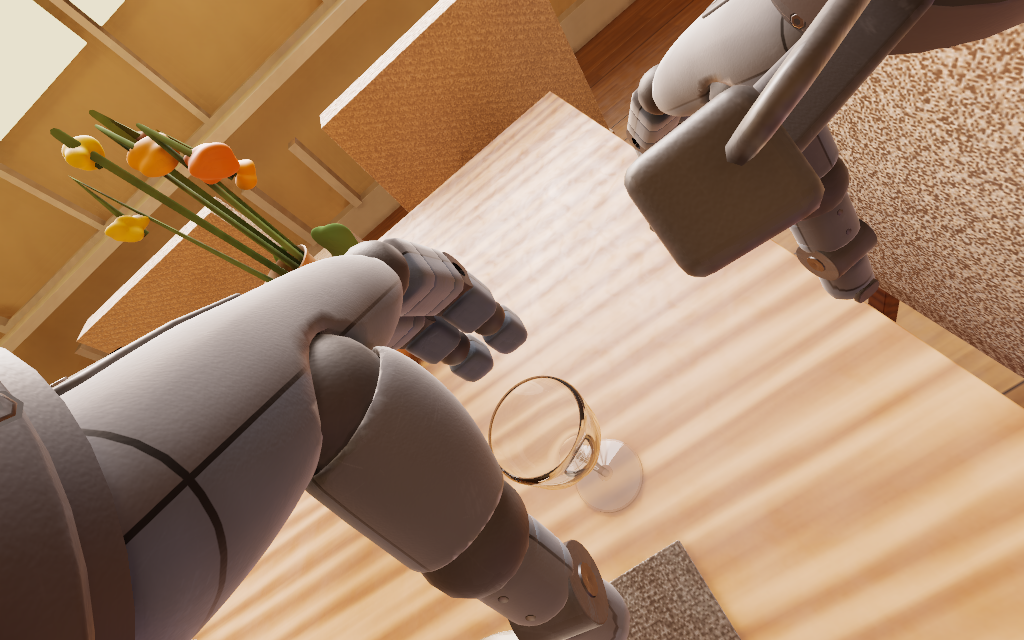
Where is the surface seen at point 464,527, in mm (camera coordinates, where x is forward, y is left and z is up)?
(76, 8, -35)

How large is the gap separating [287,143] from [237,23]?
0.55 m

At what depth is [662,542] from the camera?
1.288 ft

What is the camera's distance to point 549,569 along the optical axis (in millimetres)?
90

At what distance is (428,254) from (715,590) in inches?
14.77

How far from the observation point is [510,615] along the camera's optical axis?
3.54 inches

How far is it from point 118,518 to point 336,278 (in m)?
0.05

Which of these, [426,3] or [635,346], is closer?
[635,346]

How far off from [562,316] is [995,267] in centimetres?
49.0

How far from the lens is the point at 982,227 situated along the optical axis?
48.0 cm

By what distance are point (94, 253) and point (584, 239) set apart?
253.6 cm

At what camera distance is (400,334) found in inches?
5.67

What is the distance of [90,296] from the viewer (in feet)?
8.43

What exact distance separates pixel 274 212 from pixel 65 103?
36.42 inches

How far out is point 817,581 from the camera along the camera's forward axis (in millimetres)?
327

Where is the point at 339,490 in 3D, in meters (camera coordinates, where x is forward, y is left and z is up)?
(0.068, 0.027, -0.026)

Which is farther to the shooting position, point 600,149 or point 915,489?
point 600,149

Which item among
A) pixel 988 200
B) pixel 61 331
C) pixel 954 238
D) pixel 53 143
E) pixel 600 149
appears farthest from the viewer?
pixel 61 331

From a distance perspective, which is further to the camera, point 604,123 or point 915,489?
point 604,123

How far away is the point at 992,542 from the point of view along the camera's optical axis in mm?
291

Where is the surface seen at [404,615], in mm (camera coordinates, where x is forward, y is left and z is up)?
(491, 119, -328)

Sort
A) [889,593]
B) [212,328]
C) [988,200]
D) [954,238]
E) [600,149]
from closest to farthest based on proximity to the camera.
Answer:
[212,328] → [889,593] → [988,200] → [954,238] → [600,149]

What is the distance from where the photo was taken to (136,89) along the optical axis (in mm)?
2062
